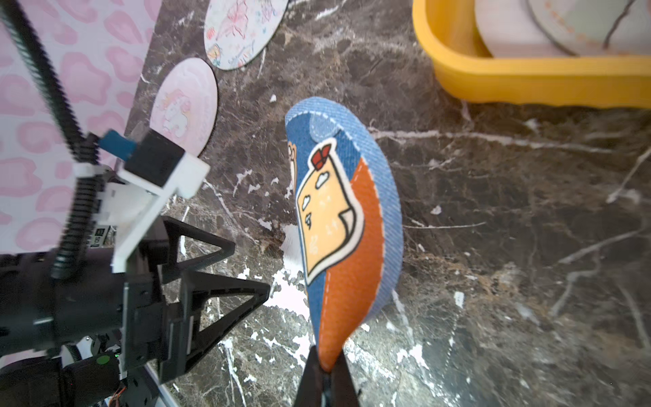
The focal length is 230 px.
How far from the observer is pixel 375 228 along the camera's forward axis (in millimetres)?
85

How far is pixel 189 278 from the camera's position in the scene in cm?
15.4

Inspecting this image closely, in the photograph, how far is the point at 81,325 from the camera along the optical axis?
0.146 m

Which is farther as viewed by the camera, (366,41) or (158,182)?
(366,41)

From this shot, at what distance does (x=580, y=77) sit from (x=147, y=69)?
61.0 cm

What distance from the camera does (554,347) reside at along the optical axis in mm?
157

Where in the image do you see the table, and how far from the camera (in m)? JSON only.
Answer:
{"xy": [493, 247], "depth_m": 0.177}

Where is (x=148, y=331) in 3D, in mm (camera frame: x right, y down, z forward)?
(-116, 80, 152)

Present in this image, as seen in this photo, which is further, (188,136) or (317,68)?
(188,136)

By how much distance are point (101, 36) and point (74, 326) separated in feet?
1.856

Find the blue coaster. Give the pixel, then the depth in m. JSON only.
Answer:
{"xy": [345, 217], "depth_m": 0.089}

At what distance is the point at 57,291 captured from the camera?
0.459ft

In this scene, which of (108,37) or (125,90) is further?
(125,90)

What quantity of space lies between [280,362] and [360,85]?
0.293m

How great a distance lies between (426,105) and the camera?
209 mm

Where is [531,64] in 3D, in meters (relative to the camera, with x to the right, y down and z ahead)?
(0.108, -0.067, 0.118)

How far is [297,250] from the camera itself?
0.256 meters

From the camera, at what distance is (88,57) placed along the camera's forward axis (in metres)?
0.448

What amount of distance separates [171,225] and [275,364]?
0.181 m
